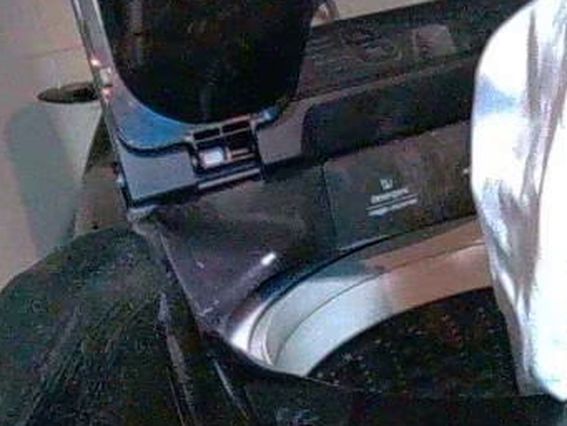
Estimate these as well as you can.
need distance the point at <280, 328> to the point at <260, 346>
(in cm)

Approx. 3.0 centimetres

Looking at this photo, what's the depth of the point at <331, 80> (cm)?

Approx. 51.4 centimetres

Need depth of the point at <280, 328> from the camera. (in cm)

Approx. 50.5 centimetres

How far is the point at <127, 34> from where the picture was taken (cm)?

Approx. 45.2 centimetres

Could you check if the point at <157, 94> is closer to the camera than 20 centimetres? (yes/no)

No

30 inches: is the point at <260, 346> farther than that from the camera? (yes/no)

No

